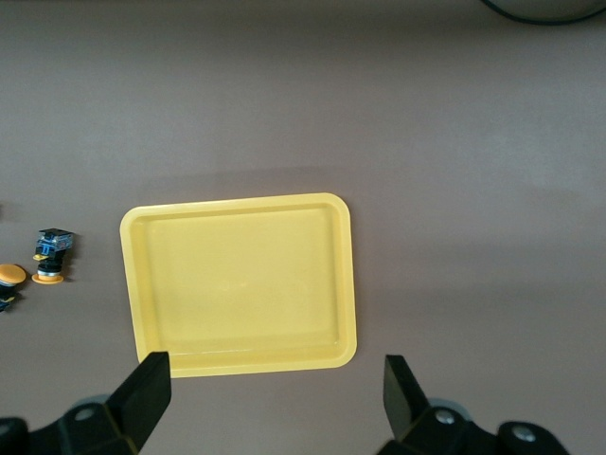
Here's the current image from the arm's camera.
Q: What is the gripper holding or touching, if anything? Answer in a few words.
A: Nothing that can be seen.
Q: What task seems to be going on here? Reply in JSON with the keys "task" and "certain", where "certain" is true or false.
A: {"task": "possibly placing the small objects on the left onto the tray", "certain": false}
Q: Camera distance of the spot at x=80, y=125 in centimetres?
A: 53.7 centimeters.
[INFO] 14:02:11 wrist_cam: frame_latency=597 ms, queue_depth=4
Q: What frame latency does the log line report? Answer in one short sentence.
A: The log line reports a frame latency of 597 ms.
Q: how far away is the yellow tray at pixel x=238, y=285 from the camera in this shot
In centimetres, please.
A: 56.6 centimeters.
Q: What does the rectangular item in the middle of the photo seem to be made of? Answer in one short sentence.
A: It seems to be made of smooth plastic.
